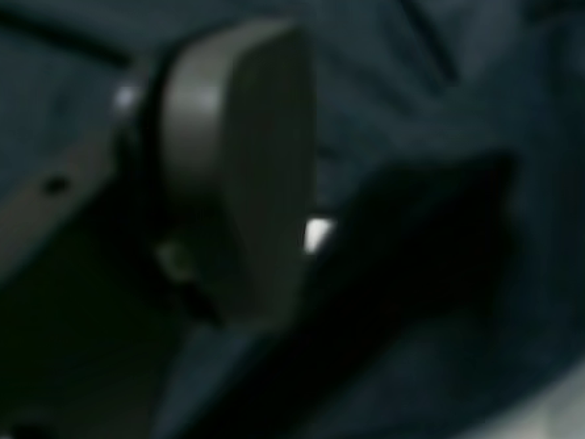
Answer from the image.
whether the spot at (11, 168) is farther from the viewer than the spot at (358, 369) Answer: Yes.
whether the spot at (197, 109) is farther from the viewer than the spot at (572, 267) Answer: No.
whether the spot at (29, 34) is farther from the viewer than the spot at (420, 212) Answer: Yes.
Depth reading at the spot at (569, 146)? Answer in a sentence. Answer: From the lens, the spot at (569, 146) is about 6.1 in away.
